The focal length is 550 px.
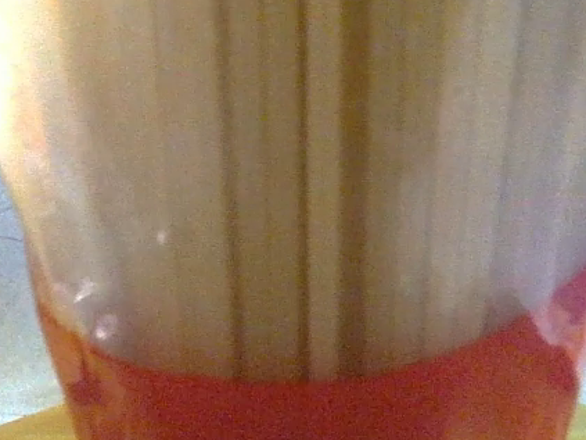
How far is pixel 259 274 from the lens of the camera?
0.054m

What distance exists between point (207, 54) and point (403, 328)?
0.034 metres

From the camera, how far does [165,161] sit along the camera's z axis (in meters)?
0.053

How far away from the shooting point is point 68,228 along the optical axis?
63 millimetres

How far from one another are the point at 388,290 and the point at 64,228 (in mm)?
38

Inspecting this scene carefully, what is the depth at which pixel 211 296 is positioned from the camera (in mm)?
55

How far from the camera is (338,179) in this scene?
5.1cm

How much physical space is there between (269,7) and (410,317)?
3.4 cm

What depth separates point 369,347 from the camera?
57 mm

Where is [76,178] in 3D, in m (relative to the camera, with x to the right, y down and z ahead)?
(-0.023, -0.004, 0.059)

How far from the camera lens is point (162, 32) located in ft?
0.158

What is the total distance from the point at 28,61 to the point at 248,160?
2.6 centimetres

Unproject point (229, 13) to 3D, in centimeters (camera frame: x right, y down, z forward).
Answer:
(-0.6, -1.8, 4.7)

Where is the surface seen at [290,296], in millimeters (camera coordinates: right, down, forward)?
(0, 7, 54)

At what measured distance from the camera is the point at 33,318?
0.290ft

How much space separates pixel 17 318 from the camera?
8.9 cm
